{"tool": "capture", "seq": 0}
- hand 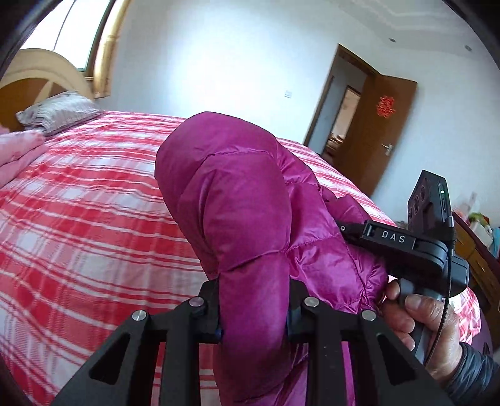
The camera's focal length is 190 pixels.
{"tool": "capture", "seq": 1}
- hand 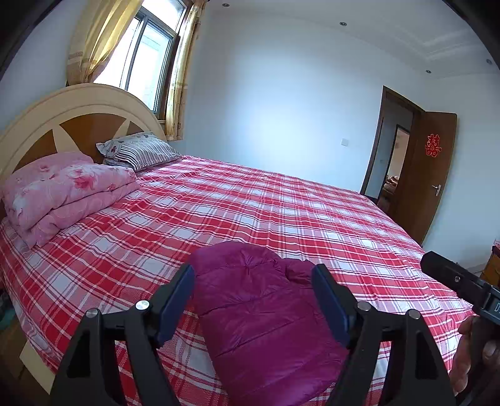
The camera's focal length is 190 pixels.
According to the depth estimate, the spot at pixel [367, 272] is 50.6 cm from the camera.
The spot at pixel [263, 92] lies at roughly 208.2 cm from the camera.
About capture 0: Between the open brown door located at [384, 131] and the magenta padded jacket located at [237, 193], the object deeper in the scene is the open brown door.
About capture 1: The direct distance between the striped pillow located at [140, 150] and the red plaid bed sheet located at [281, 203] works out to 90.0 cm.
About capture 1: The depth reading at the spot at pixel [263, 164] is 243.4 cm.
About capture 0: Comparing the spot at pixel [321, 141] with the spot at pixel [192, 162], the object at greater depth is the spot at pixel [321, 141].
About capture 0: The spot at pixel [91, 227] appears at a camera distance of 25.0 cm.
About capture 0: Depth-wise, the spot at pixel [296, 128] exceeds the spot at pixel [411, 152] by 72.1 cm.
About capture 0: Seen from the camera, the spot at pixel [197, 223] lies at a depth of 10.5 cm.
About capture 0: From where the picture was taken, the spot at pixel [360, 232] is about 16.3 cm away.
